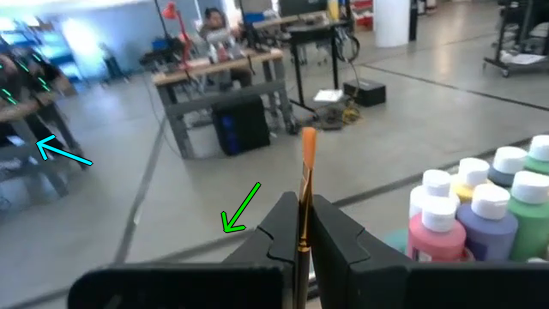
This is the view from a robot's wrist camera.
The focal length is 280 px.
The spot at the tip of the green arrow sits 1.77 meters from the camera.
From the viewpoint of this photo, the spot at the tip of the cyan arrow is 2.41 meters away.
